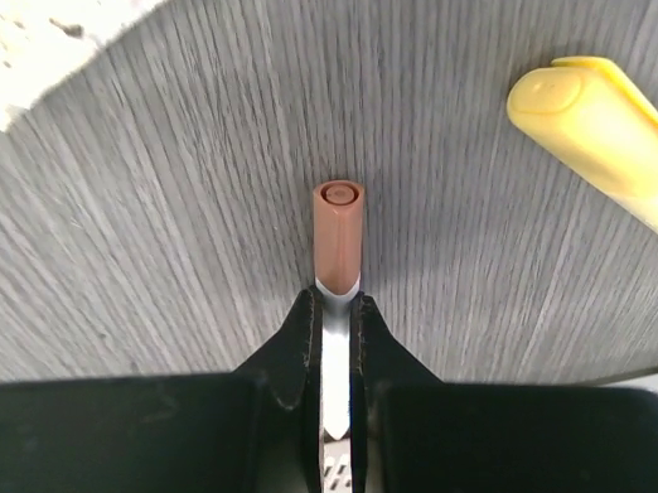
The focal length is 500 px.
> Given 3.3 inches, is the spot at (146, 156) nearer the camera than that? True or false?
False.
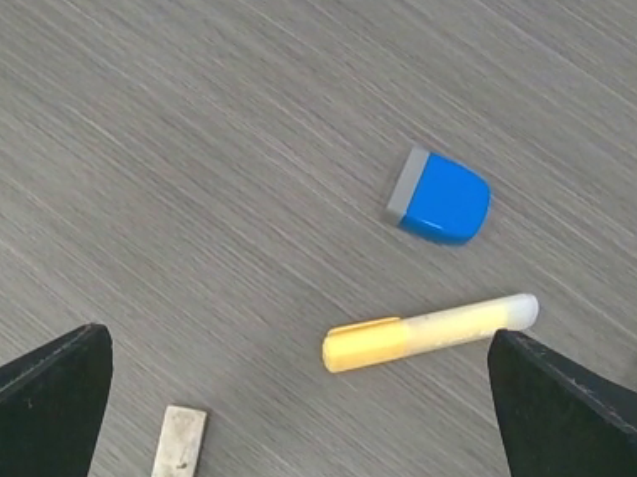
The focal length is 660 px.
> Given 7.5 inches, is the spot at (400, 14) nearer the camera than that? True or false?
False.
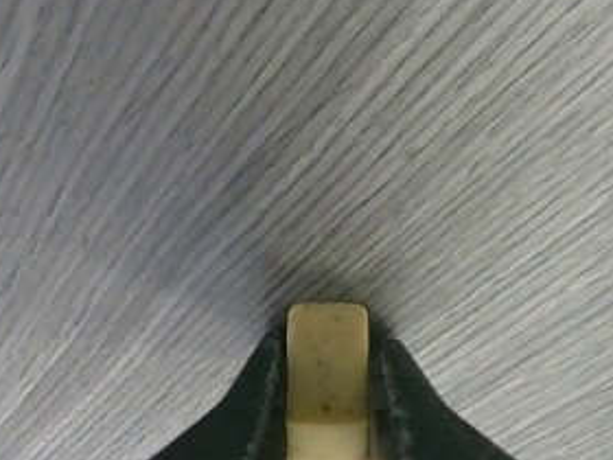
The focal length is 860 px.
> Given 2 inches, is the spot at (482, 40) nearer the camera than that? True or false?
False.
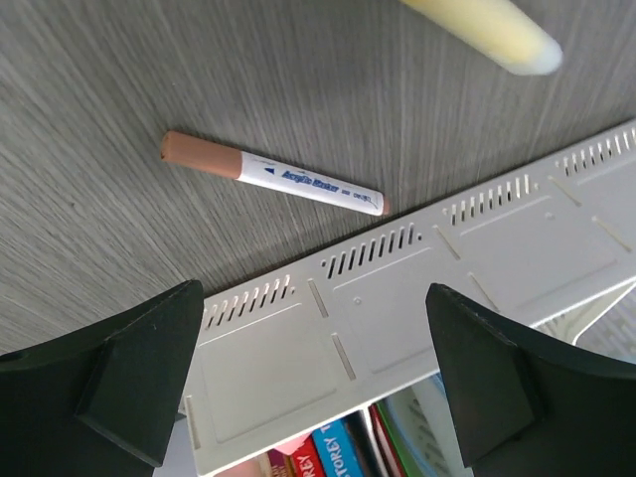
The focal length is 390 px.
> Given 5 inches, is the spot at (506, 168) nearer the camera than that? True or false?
False.
